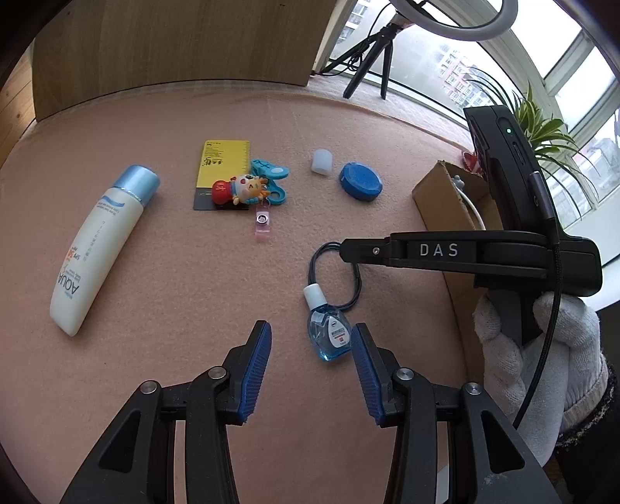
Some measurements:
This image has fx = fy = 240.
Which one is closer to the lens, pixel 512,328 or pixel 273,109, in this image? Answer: Pixel 512,328 is closer.
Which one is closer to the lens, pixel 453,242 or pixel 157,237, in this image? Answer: Pixel 453,242 is closer.
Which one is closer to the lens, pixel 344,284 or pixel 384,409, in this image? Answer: Pixel 384,409 is closer.
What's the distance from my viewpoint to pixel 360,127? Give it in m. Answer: Close to 0.317 m.
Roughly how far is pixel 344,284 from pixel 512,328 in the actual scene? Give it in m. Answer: 0.132 m or so.
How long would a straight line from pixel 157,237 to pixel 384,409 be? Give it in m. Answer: Roughly 0.184 m in a straight line.
